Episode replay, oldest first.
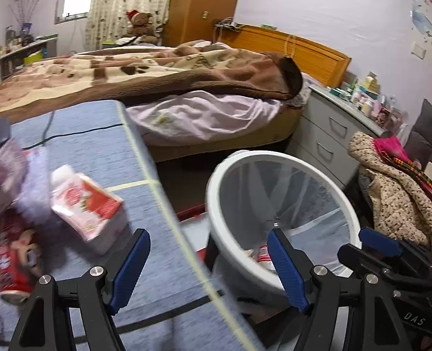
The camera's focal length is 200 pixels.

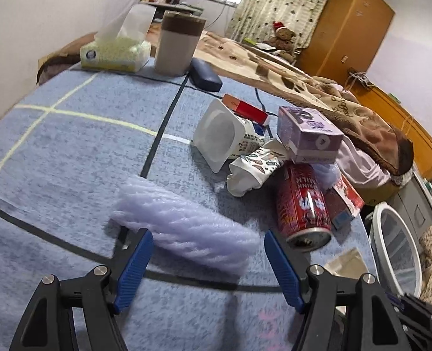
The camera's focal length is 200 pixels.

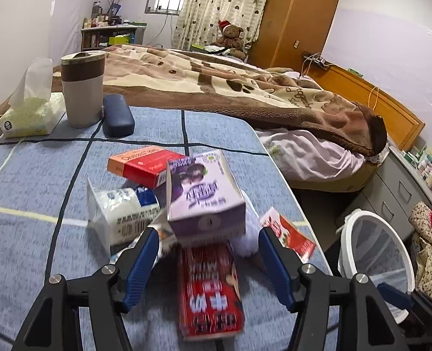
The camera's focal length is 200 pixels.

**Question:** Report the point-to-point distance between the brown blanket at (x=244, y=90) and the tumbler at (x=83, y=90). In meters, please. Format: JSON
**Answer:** {"answer_m": 0.740}

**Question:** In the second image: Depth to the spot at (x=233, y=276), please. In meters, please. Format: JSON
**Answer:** {"answer_m": 0.140}

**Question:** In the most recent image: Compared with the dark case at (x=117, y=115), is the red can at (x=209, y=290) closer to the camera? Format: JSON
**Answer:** {"answer": true}

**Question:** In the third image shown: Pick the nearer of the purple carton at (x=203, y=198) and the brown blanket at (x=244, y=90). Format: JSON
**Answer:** {"answer": "purple carton"}

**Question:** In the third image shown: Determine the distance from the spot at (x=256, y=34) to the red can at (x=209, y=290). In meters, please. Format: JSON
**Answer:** {"answer_m": 2.780}

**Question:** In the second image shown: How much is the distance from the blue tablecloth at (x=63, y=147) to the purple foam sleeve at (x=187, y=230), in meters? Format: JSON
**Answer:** {"answer_m": 0.161}

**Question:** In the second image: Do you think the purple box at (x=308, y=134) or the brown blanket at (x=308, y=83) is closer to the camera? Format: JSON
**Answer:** {"answer": "purple box"}

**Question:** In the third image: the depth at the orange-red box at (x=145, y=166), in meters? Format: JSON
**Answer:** {"answer_m": 0.189}

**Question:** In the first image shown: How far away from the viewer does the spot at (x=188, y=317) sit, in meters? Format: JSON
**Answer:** {"answer_m": 0.132}

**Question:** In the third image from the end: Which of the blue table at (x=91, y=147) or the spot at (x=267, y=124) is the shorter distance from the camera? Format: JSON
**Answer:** {"answer": "blue table at (x=91, y=147)"}

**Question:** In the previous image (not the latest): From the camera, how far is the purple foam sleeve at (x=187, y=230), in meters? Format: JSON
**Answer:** {"answer_m": 0.127}

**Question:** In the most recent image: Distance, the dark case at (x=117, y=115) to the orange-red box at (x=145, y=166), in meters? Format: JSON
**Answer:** {"answer_m": 0.190}

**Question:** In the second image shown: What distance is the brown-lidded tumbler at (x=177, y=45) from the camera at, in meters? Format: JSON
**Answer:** {"answer_m": 0.311}

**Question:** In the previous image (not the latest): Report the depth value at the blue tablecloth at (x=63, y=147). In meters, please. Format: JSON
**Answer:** {"answer_m": 0.160}

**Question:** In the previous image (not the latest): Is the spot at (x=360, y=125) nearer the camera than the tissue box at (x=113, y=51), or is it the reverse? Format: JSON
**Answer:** {"answer": "tissue box at (x=113, y=51)"}

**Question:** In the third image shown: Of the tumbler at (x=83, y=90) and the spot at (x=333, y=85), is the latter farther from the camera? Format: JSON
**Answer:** {"answer": true}

